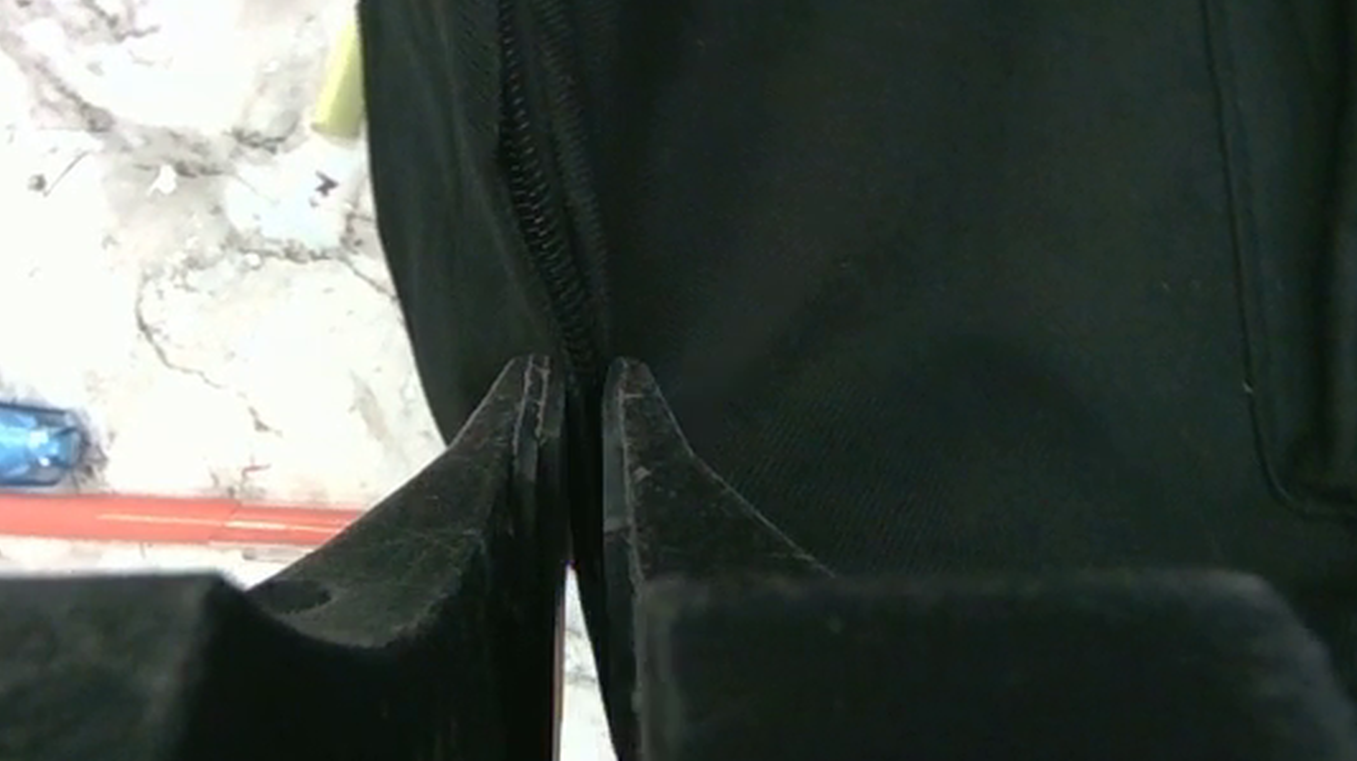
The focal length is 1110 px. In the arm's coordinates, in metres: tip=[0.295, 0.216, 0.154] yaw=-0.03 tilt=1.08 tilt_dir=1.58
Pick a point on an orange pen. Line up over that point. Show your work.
Orange pen: at (47, 515)
Spot straight below the gripper: (648, 425)
Offset right in the image ≈ -0.161 m
Offset up in the image ≈ -0.023 m
Image right, in the arm's axes = (cos(yaw), sin(yaw)) = (cos(-0.03), sin(-0.03)) = (1.000, -0.030)
Image up, in the arm's axes = (-sin(yaw), cos(yaw)) = (0.030, 1.000)
Move = offset right * image right + offset up * image up = -0.161 * (1.000, -0.030) + (-0.023) * (0.030, 1.000) = (-0.162, -0.018) m
Target = tip + move = (0.295, 0.216) + (-0.162, -0.018) = (0.133, 0.198) m
Distance to move = sqrt((-0.162)^2 + (-0.018)^2) = 0.163 m
Lined up before the move (within 0.02 m)? 0.163 >= 0.02, so no
